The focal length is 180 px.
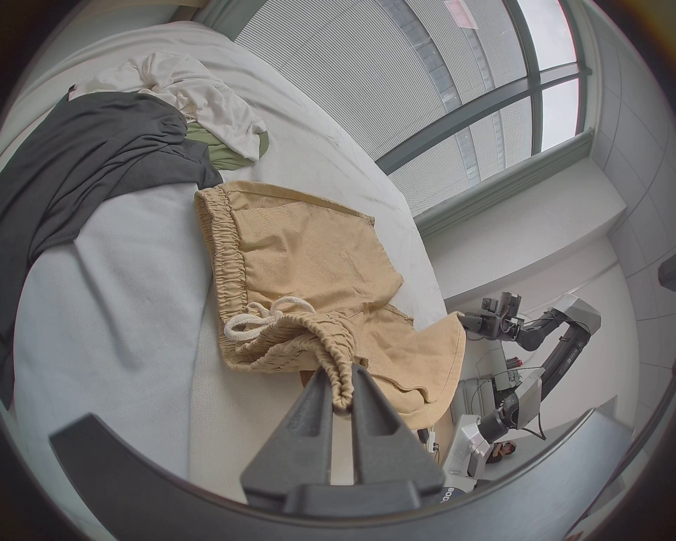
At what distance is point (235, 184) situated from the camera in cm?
18.8

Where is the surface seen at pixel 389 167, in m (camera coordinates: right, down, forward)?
(0.414, -0.825, 1.306)

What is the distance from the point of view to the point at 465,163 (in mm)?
1263

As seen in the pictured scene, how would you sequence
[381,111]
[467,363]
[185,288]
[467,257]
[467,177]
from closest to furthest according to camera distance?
1. [185,288]
2. [381,111]
3. [467,177]
4. [467,257]
5. [467,363]

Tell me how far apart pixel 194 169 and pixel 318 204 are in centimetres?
23.2

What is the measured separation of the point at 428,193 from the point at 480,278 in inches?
41.07

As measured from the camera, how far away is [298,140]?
416 millimetres

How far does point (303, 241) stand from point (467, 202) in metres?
1.990

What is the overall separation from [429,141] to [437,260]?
50.32 inches

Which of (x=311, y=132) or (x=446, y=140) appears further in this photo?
(x=446, y=140)

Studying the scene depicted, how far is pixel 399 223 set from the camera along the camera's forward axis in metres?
0.871

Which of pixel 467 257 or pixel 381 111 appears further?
pixel 467 257

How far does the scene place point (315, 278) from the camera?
0.922ft

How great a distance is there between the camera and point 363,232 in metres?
0.485

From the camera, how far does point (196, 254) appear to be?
149 mm

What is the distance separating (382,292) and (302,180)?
0.291 meters

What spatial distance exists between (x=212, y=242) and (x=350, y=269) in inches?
10.35

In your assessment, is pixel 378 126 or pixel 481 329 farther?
pixel 378 126

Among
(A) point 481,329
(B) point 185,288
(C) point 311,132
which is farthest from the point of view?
(C) point 311,132

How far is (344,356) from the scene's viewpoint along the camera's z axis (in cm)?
7.7

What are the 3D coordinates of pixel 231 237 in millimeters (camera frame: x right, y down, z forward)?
(-103, -33, 160)

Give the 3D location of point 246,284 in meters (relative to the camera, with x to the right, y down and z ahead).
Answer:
(-0.088, 0.013, 0.165)

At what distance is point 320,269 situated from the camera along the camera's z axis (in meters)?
0.300
